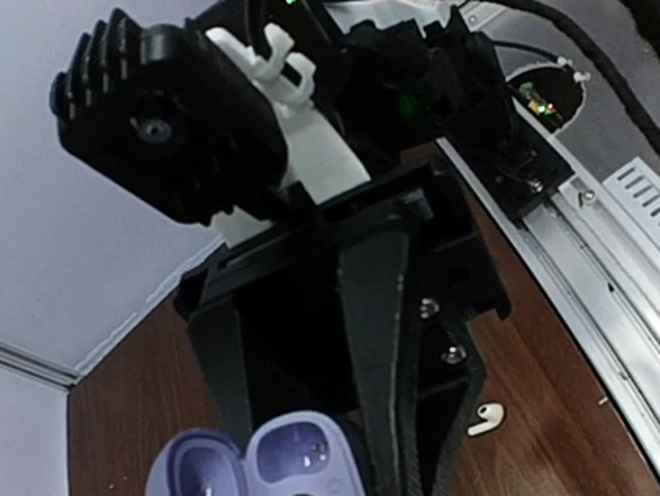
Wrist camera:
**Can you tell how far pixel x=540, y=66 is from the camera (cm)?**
48 centimetres

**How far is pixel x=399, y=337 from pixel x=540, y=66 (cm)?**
46 centimetres

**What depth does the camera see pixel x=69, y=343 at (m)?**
0.81 metres

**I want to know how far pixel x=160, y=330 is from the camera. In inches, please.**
27 inches

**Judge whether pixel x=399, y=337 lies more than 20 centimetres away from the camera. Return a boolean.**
false

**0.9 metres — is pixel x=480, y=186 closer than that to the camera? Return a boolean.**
true

